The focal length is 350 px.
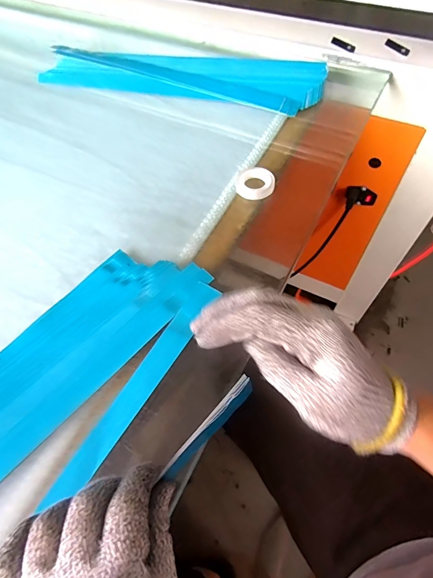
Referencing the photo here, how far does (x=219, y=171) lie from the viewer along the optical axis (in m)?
0.411

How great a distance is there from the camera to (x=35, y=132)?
0.464 m

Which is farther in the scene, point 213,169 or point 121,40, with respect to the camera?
point 121,40

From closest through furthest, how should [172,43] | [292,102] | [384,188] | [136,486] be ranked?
1. [136,486]
2. [292,102]
3. [172,43]
4. [384,188]

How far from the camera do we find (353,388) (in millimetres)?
210

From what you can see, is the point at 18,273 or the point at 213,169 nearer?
the point at 18,273

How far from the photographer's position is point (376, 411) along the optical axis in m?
0.216

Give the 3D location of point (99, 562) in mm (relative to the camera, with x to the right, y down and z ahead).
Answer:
(-58, 136, 173)

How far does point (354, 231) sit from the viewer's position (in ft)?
2.523

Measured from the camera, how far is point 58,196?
15.92 inches

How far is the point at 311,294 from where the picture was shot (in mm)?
1070

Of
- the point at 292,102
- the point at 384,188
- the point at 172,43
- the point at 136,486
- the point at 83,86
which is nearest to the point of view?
the point at 136,486

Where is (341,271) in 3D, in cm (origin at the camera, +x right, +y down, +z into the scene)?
(32.4, -4.5, 90.2)

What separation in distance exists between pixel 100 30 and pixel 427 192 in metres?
0.652

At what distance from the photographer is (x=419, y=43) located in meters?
0.498

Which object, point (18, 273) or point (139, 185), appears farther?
point (139, 185)

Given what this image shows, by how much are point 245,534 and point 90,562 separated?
865mm

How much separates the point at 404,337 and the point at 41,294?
109.8 cm

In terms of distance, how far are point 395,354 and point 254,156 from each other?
917 mm

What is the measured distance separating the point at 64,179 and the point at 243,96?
0.260 metres

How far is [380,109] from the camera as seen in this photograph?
1.753ft

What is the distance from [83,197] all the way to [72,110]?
0.165m

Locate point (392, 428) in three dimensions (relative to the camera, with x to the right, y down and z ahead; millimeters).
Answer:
(110, 88, 218)
